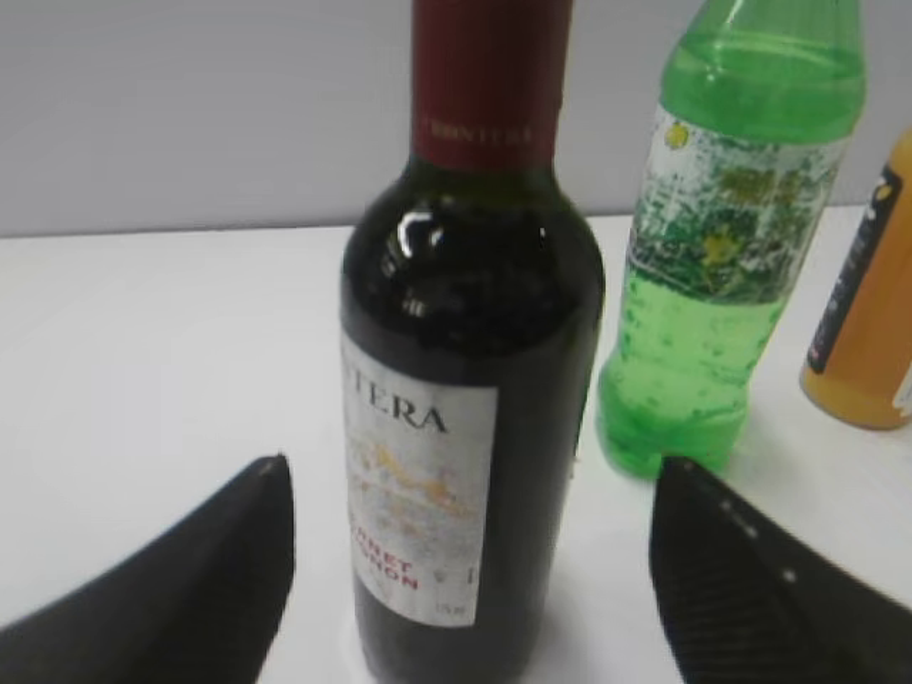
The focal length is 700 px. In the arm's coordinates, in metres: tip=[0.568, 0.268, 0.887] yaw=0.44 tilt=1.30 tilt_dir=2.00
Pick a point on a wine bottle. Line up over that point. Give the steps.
Wine bottle: at (465, 372)
Spot straight below the gripper: below the picture
Gap right in the picture ≈ -0.001 m
Gap up in the picture ≈ 0.028 m
Picture right, in the arm's axes = (cos(yaw), sin(yaw)) = (cos(0.44), sin(0.44)) = (0.905, 0.426)
Picture up, in the arm's axes = (-sin(yaw), cos(yaw)) = (-0.426, 0.905)
Move = gap right * picture right + gap up * picture up = -0.001 * (0.905, 0.426) + 0.028 * (-0.426, 0.905) = (-0.013, 0.025) m
New position = tip + move = (0.568, 0.268) + (-0.013, 0.025) = (0.555, 0.293) m
Length of the move = sqrt((-0.013)^2 + 0.025^2) = 0.028 m
Lined up to begin with (within 0.02 m)? 0.028 >= 0.02, so no
